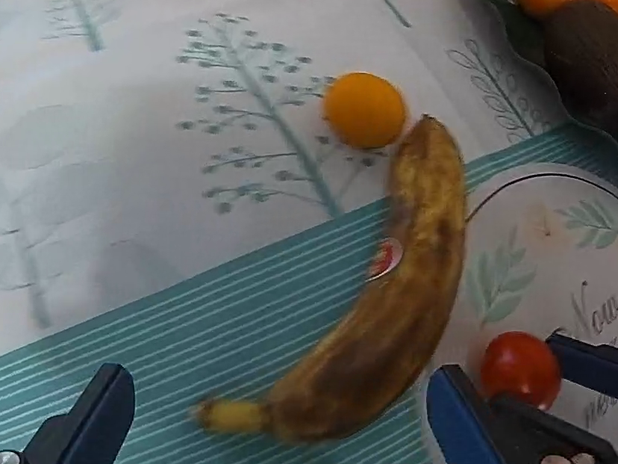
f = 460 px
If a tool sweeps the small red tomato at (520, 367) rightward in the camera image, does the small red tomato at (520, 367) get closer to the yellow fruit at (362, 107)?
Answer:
no
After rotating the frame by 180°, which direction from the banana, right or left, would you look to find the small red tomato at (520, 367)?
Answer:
left
